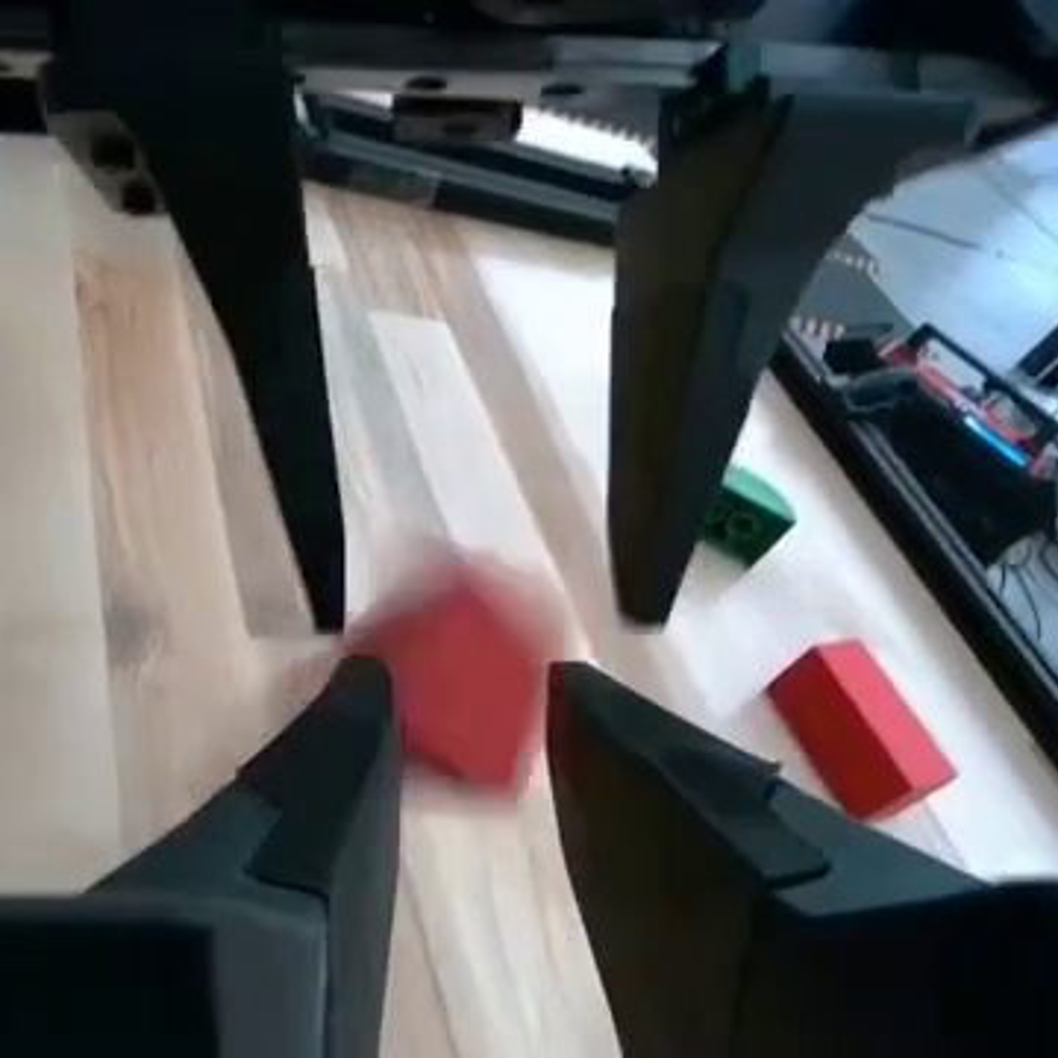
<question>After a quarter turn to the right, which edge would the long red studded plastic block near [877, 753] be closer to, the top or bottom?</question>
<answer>bottom</answer>
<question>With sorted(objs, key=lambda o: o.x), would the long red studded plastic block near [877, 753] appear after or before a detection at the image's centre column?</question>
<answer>after</answer>
